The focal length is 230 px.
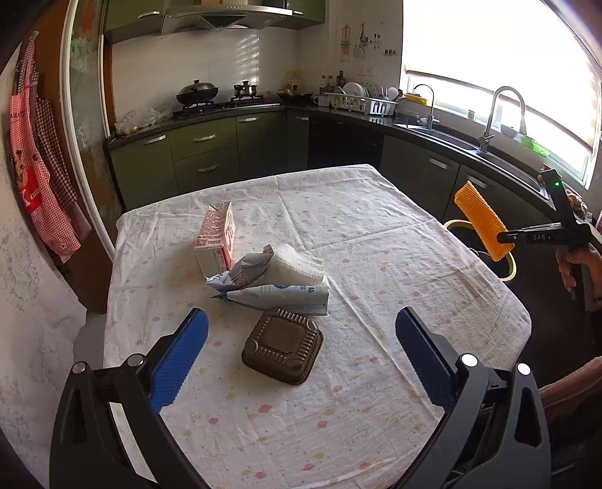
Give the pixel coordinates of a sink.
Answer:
(514,170)

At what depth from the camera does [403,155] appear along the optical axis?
0.913 metres

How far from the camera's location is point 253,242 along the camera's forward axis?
0.349m

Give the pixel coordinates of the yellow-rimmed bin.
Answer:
(509, 267)

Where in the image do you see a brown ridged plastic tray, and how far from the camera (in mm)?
(282,347), 193 mm

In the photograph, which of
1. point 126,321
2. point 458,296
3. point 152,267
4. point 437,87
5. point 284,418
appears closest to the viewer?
point 284,418

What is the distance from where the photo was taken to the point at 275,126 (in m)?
1.508

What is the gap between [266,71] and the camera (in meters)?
1.615

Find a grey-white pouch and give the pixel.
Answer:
(278, 293)

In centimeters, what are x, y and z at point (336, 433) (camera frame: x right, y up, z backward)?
(3.3, -16.1, -15.2)

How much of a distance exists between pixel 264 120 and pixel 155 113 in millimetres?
814

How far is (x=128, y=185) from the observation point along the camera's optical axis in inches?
44.62

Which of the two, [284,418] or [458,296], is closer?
[284,418]

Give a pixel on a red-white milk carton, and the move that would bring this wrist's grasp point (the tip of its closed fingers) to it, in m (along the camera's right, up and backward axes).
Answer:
[216,236], offset (-0.103, 0.049, -0.146)

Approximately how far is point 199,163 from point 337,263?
4.514 feet

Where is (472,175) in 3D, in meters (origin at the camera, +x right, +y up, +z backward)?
(0.658, 0.277, -0.669)

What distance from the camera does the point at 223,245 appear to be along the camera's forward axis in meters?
0.263

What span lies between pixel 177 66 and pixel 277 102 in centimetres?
89.4

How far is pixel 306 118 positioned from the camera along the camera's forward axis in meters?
1.346

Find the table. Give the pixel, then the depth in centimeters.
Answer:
(376, 245), 35.2 centimeters

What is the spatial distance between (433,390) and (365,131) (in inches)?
46.92

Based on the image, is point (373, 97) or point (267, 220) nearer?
point (267, 220)

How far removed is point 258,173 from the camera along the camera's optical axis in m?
1.639
